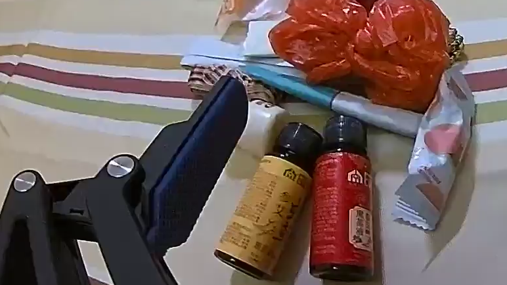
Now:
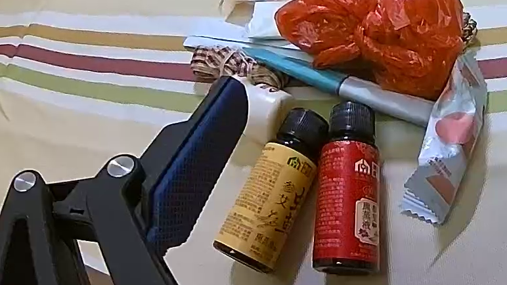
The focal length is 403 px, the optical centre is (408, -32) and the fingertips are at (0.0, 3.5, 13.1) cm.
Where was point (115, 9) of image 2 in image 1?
[113, 29]
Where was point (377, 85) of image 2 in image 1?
[368, 99]
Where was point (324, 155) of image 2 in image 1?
[318, 166]
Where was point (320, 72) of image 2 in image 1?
[313, 88]
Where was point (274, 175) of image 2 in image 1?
[271, 186]
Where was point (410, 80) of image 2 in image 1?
[399, 94]
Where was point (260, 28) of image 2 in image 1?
[254, 46]
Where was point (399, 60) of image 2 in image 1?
[388, 74]
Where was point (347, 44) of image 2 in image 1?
[338, 60]
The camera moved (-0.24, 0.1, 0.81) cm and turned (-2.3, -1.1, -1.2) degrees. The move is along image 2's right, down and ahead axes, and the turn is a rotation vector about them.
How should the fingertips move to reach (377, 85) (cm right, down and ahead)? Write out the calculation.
In image 1: (368, 99)
Lens distortion: small
Without the rotation = (368, 99) rotated by (2.3, 1.1, 1.2) degrees = (374, 80)
Disparity in y = 80 - 85 = -5 px, too small to triangulate
Depth ≈ 16.8 cm
Right of the camera = (x - centre x) * depth / focal length = (377 - 408) * 16.8 / 403 = -1.3 cm
Down from the camera = (y - centre y) * depth / focal length = (85 - (-32)) * 16.8 / 403 = 4.9 cm
From the fingertips = (right, down, depth) - fingertips = (-1.3, 4.9, 16.8) - (0.0, 3.5, 13.1) = (-1.3, 1.4, 3.7) cm
Is that point where the fingertips would close? no
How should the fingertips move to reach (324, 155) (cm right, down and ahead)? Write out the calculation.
In image 1: (318, 166)
Lens distortion: too large to triangulate
Depth ≈ 14.1 cm
Right of the camera ≈ -3.2 cm
Down from the camera ≈ 7.2 cm
From the fingertips = (right, down, depth) - fingertips = (-3.2, 7.2, 14.1) - (0.0, 3.5, 13.1) = (-3.2, 3.7, 1.0) cm
Is that point where the fingertips would close? no
